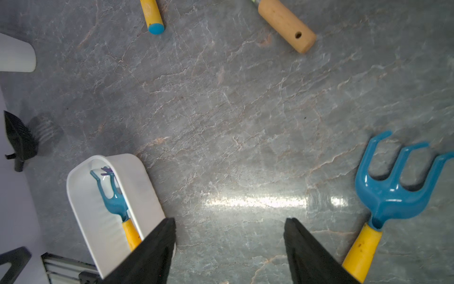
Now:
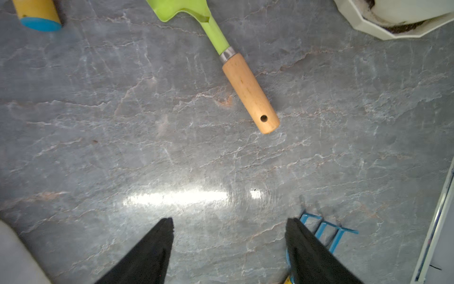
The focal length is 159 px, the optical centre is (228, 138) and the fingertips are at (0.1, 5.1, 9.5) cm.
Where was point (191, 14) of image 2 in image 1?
out of view
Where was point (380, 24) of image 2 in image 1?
out of view
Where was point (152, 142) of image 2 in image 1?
[215, 89]
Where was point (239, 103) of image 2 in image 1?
[277, 38]
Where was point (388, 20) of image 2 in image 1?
out of view
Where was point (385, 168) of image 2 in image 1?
out of view
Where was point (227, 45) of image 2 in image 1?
out of view
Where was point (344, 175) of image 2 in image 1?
[424, 83]
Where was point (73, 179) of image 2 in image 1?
[171, 127]
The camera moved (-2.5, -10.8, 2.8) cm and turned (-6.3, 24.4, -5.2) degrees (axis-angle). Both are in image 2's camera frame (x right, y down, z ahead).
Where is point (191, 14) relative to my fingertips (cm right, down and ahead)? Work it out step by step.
Same point in image 1: out of view, so can't triangulate
Depth: about 15.2 cm
Right of the camera: about -3.5 cm
Down from the camera: about -11.0 cm
From the fingertips = (right, down, depth) - fingertips = (-3.5, -11.0, 15.2) - (0.1, 5.1, 9.5) = (-3.6, -16.1, 5.7) cm
Between the fingers? no
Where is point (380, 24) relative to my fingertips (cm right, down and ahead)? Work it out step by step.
Same point in image 1: out of view, so can't triangulate
Depth: about 15.4 cm
Right of the camera: about 14.8 cm
Down from the camera: about -10.3 cm
From the fingertips = (right, down, depth) - fingertips = (14.8, -10.3, 15.4) - (0.1, 5.1, 9.5) = (14.7, -15.4, 5.9) cm
Between the fingers? no
